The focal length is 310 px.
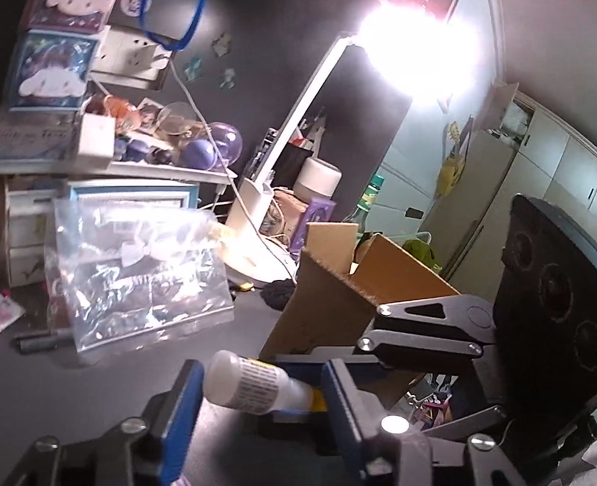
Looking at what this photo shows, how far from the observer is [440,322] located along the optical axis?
0.15 metres

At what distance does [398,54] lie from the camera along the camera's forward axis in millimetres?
443

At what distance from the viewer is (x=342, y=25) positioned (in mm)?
635

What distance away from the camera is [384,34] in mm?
395

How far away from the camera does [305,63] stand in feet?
2.10

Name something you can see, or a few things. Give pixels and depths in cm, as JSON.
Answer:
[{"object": "desk", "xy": [62, 399], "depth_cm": 18.9}]

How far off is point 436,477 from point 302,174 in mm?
671

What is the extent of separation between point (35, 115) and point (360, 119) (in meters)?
0.66

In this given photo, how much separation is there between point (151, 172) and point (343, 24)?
624 millimetres

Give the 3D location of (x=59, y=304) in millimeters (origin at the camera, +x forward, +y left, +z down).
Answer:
(245, 245, 55)

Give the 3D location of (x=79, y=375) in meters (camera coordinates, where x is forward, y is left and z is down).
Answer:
(0.219, 0.206, 0.120)

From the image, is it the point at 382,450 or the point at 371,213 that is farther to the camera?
the point at 371,213

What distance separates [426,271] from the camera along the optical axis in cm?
38.2

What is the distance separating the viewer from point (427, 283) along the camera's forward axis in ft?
1.25

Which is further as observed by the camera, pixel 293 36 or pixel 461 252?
pixel 461 252

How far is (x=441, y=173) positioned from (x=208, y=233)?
233.9 cm

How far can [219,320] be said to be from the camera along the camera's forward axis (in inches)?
15.27

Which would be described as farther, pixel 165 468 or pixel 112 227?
pixel 112 227
